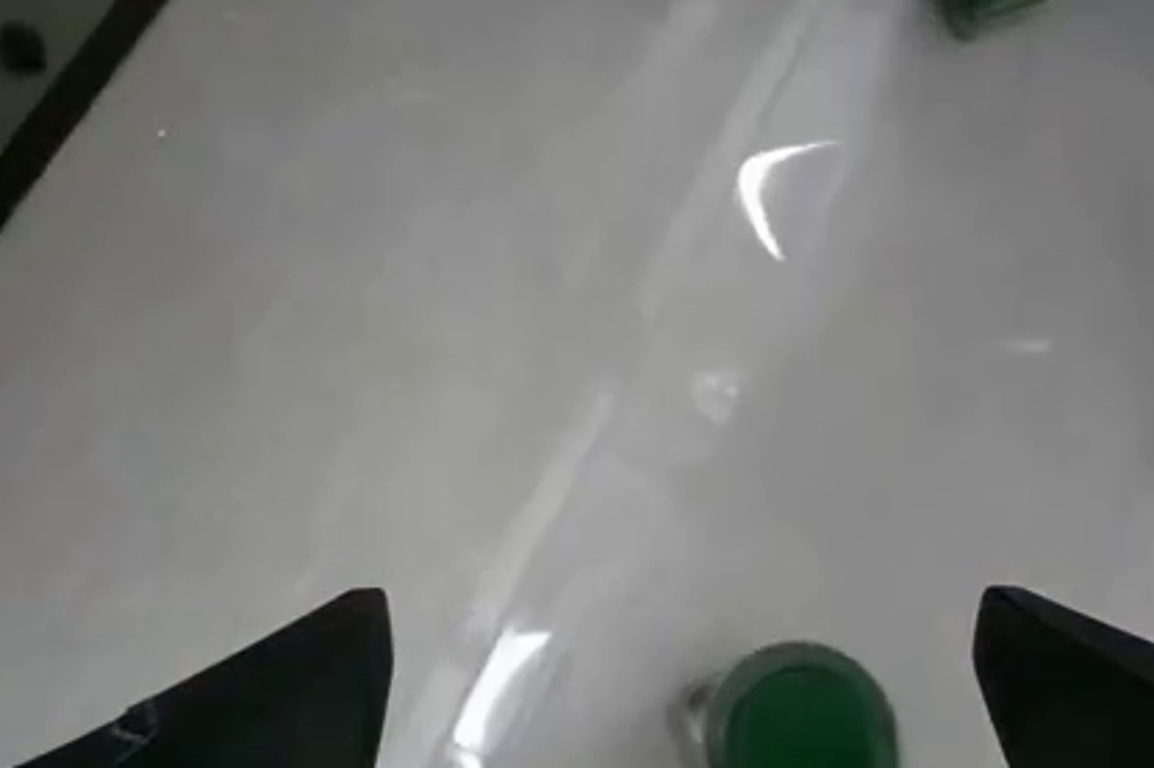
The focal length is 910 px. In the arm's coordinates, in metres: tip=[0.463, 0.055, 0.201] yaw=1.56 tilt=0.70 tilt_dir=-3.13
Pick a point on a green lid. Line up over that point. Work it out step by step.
Green lid: pixel (805, 744)
Going straight down, the gripper lands at: (665, 747)
Offset right in the image ≈ 0.028 m
Offset up in the image ≈ -0.007 m
Image right, in the arm's axes = (cos(yaw), sin(yaw)) = (cos(1.56), sin(1.56)) = (0.011, 1.000)
Image up, in the arm's axes = (-sin(yaw), cos(yaw)) = (-1.000, 0.011)
Move = offset right × image right + offset up × image up = 0.028 × (0.011, 1.000) + (-0.007) × (-1.000, 0.011) = (0.007, 0.028) m
Target = tip + move = (0.463, 0.055) + (0.007, 0.028) = (0.470, 0.083) m
Distance to move = √(0.007² + 0.028²) = 0.029 m
Already lined up (within 0.02 m)? 0.029 ≥ 0.02, so no
